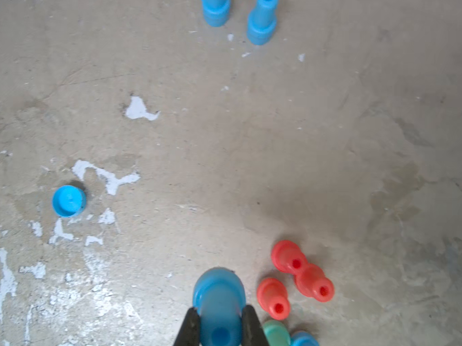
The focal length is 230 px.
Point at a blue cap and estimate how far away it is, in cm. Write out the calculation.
Position in the image: (68, 201)
Endpoints: (69, 185), (69, 216)
Span in the image = 216 - 185 = 31 px
True span ≈ 2.7 cm
Distance from the camera = focal length · true span / span in the image = 230 · 2.7 / 31 = 20.0 cm
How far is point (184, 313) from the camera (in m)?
0.204
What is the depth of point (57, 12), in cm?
22.1
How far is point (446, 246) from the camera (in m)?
0.214
